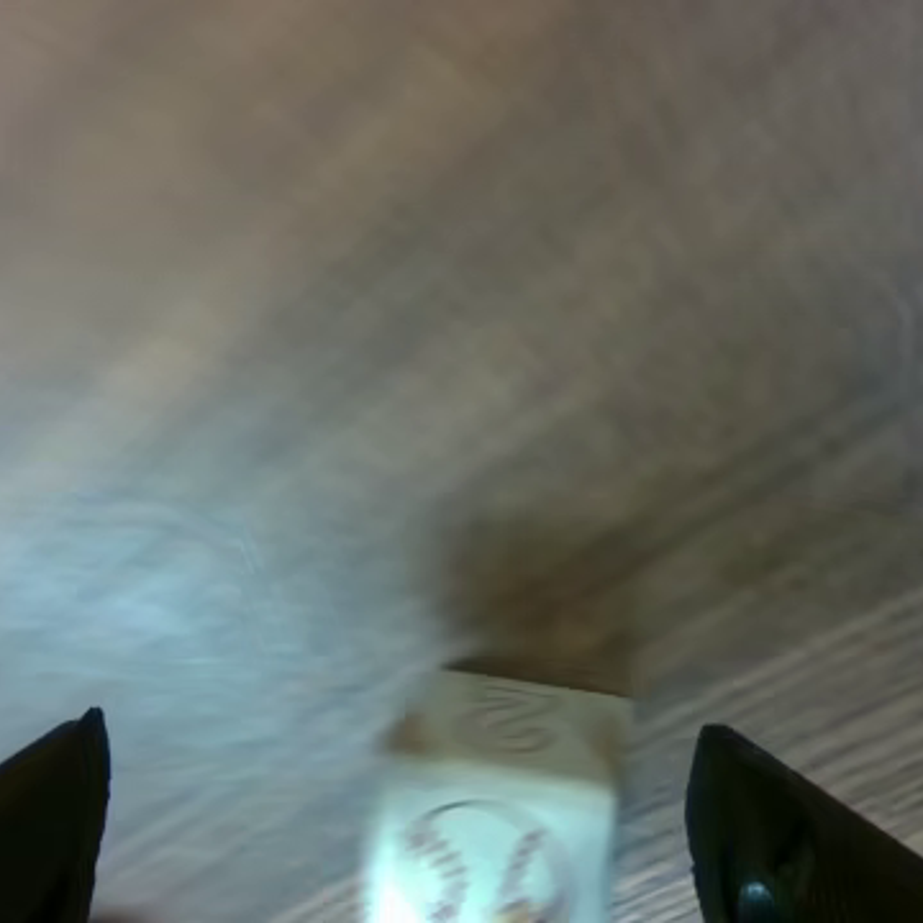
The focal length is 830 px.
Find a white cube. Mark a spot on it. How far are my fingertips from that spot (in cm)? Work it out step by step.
Where the fingertips would meet: pixel (395, 764), depth ≈ 9.5 cm
White cube: pixel (493, 831), depth ≈ 9.9 cm
Forward = object depth − fingertip depth = 9.9 − 9.5 = 0.4 cm
Right of the fingertips ≈ 1.2 cm
Down from the fingertips ≈ 1.0 cm
Distance = √(forward² + right² + down²) = √(0.4² + 1.2² + 1.0²) = 1.6 cm
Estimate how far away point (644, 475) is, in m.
0.12
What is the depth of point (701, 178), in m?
0.11
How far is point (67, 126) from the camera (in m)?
0.14
